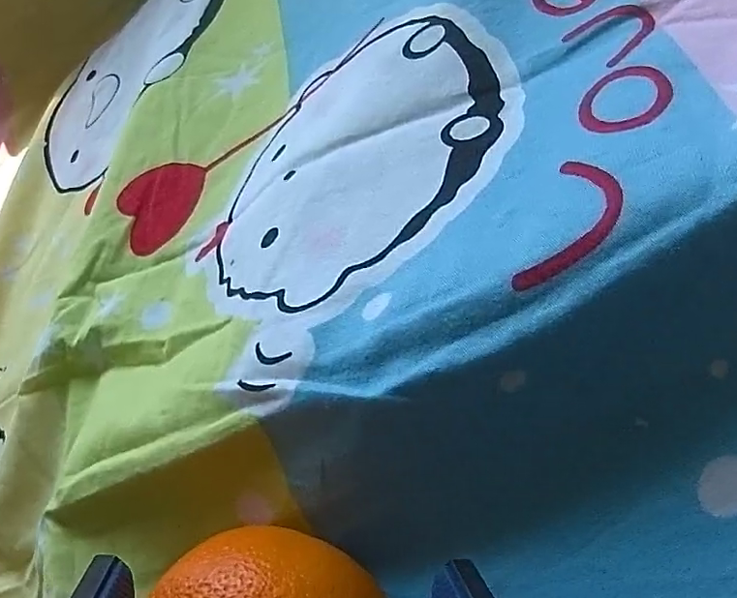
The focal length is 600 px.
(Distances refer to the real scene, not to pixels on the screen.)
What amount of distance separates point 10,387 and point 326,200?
223mm

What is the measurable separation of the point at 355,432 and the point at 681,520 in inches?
2.82

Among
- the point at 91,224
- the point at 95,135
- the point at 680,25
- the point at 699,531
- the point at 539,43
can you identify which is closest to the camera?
the point at 699,531

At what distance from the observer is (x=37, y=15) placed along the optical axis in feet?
1.204

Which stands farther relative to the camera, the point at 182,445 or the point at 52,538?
the point at 52,538

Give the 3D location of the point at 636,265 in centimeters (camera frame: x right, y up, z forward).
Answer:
(4.8, 0.8, 10.1)

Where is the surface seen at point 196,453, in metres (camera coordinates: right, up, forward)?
(-0.043, -0.038, 0.142)

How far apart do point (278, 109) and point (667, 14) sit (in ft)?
0.460

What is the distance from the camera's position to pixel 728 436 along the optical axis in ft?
0.333

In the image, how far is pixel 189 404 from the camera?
0.486 ft

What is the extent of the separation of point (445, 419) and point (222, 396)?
0.185 ft

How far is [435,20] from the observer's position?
169mm

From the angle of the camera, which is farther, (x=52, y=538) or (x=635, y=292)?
(x=52, y=538)

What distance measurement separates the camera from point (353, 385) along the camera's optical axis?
0.123m

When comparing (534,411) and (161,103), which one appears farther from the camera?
(161,103)

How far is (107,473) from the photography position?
15.7cm

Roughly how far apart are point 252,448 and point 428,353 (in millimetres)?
50

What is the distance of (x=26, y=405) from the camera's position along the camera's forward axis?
217 mm

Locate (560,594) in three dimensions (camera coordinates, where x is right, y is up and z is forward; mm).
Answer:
(43, -60, 111)

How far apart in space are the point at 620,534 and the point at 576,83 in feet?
0.333

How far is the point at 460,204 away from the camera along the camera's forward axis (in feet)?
0.438

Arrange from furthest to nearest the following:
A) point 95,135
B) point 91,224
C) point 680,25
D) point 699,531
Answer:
point 95,135 > point 91,224 > point 680,25 > point 699,531

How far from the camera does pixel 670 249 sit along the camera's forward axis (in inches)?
3.86
